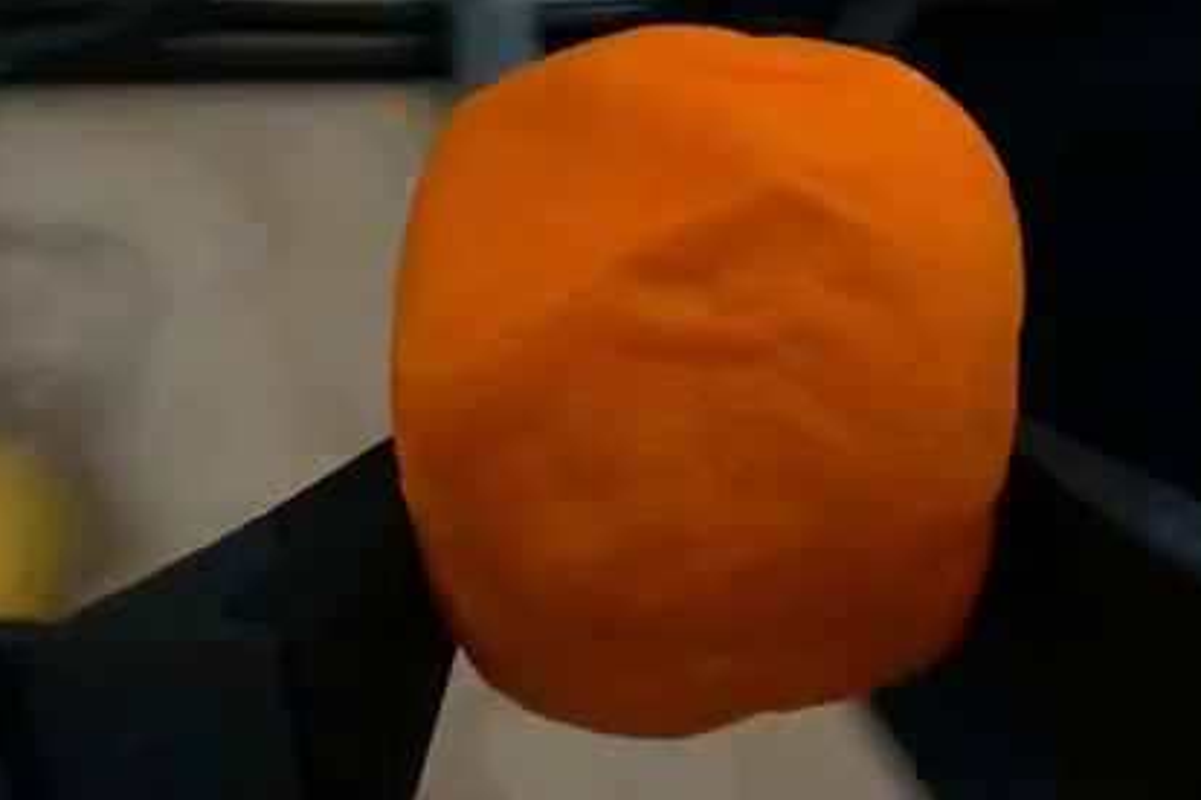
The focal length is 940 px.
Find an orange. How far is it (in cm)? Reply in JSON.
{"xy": [712, 305], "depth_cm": 7.8}
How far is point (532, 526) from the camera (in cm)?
8.0
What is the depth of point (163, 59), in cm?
57.9
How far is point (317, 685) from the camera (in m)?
0.064
